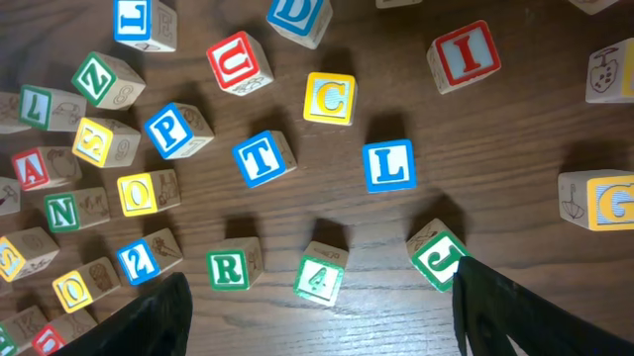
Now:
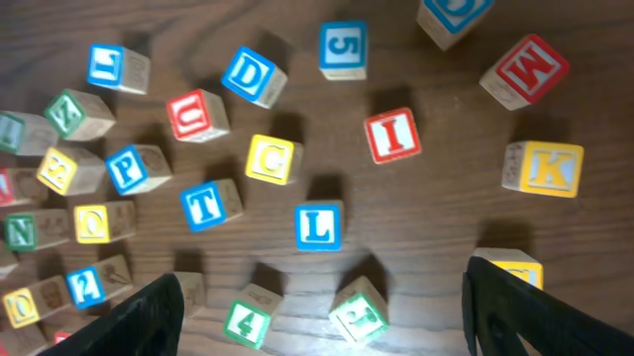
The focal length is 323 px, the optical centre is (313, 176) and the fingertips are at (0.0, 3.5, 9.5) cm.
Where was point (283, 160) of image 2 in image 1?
[344, 97]
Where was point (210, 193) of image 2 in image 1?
[265, 143]
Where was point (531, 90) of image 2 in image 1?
out of view
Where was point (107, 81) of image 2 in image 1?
[136, 36]
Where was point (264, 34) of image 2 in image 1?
out of view
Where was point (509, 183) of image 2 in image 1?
[600, 94]
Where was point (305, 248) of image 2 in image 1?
[378, 190]
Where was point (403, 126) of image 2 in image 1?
[479, 41]
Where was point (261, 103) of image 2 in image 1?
[309, 40]
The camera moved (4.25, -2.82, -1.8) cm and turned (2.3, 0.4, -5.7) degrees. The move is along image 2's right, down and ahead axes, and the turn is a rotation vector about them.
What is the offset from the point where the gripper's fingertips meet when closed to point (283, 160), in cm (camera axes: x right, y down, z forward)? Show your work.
Same point in image 1: (344, 97)
Lens distortion: small
Without the rotation = (344, 97) rotated by (-2.3, -0.4, 5.7) degrees = (348, 114)
Shift in x = 348 - 283 = 65 px
Pixels from centre = 348 - 313 = 35 px
Depth = (focal length * move right - pixels from centre * move ahead) / shift = (323 * 4.25 - 35 * (-1.8)) / 65 = (1372.75 - (-63)) / 65 = 1435.75 / 65 = 22.1 cm
Right of the camera = (x - centre x) * depth / focal length = (283 - 313) * 22.1 / 323 = -2.1 cm
Down from the camera = (y - centre y) * depth / focal length = (160 - 176) * 22.1 / 323 = -1.1 cm
From the fingertips = (right, down, depth) - fingertips = (-2.1, -1.1, 22.1) - (0.0, 3.5, 9.5) = (-2.1, -4.6, 12.6) cm
Would closing now pinch that exact spot? no
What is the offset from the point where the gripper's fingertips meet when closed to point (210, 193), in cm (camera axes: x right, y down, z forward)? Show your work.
Same point in image 1: (265, 143)
Lens distortion: small
Without the rotation = (265, 143) rotated by (-2.3, -0.4, 5.7) degrees = (266, 151)
Shift in x = 266 - 210 = 56 px
Pixels from centre = 266 - 313 = -47 px
Depth = (focal length * move right - pixels from centre * move ahead) / shift = (323 * 4.25 - (-47) * (-1.8)) / 56 = (1372.75 - 84.6) / 56 = 1288.15 / 56 = 23.0 cm
Right of the camera = (x - centre x) * depth / focal length = (210 - 313) * 23.0 / 323 = -7.3 cm
Down from the camera = (y - centre y) * depth / focal length = (193 - 176) * 23.0 / 323 = 1.2 cm
From the fingertips = (right, down, depth) - fingertips = (-7.3, 1.2, 23.0) - (0.0, 3.5, 9.5) = (-7.3, -2.3, 13.5) cm
Would closing now pinch that exact spot? no
